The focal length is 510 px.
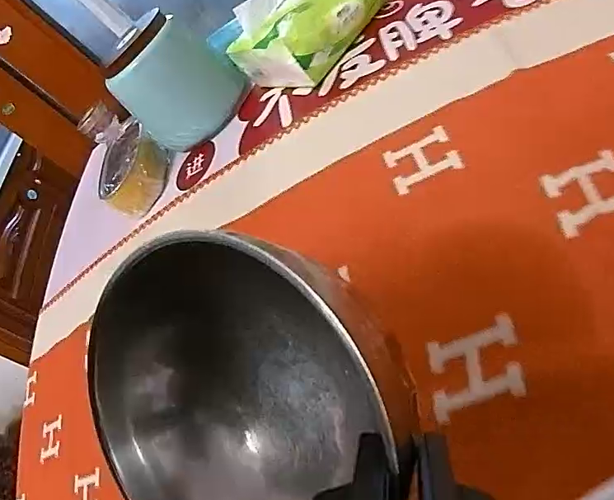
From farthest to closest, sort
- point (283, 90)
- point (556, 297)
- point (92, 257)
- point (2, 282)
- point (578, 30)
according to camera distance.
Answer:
point (2, 282), point (92, 257), point (283, 90), point (578, 30), point (556, 297)

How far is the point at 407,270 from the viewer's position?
0.935ft

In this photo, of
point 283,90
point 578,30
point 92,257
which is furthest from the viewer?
point 92,257

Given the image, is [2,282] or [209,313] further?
[2,282]

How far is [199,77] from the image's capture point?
486 millimetres

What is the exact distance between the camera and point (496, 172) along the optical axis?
0.281m

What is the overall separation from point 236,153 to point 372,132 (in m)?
0.157

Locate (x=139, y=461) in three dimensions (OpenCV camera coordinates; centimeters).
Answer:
(-5.9, 6.8, 15.3)

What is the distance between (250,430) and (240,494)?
2.2cm

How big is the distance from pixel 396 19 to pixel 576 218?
298 mm

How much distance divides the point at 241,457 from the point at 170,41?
42.5 centimetres

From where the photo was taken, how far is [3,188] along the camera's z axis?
4.713ft

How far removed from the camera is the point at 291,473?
14.6 cm

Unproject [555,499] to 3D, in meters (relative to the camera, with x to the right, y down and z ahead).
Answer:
(0.103, 0.105, 0.175)

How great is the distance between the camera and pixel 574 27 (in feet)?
1.003

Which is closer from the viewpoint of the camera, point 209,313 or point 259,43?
point 209,313

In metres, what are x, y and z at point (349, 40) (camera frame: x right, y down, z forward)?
(0.034, -0.201, 0.451)

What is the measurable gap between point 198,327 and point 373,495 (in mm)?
86

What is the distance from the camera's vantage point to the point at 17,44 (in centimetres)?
64.3

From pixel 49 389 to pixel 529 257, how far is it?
502 mm

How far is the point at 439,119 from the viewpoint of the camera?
13.14 inches

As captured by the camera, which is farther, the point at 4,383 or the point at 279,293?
the point at 4,383

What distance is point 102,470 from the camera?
0.372 m
